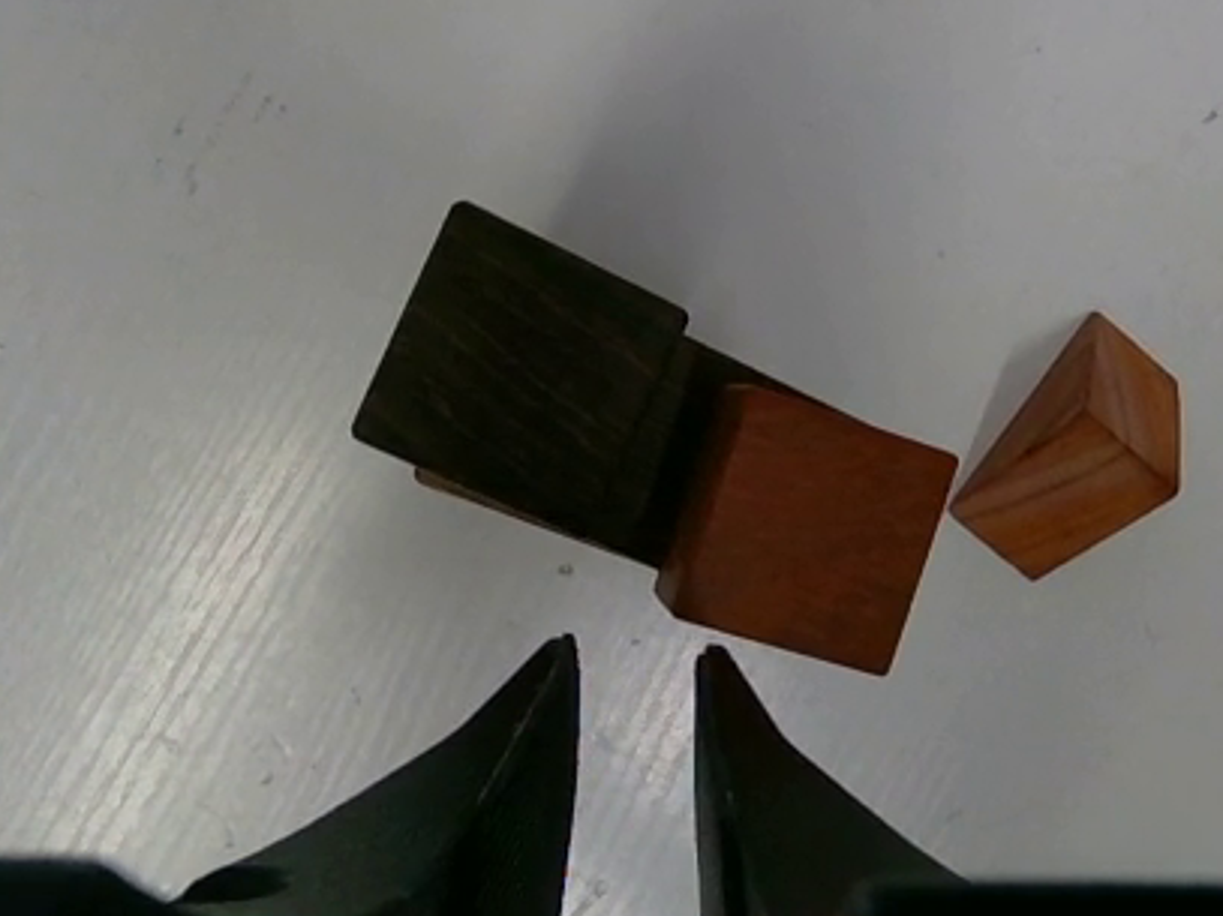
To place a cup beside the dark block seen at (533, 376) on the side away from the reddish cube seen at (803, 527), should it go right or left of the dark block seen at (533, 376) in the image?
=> left
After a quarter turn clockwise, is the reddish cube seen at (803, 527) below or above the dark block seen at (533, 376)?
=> below
